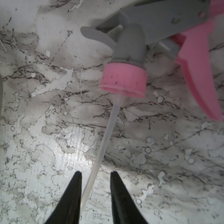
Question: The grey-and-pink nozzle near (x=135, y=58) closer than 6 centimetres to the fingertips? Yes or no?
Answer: no

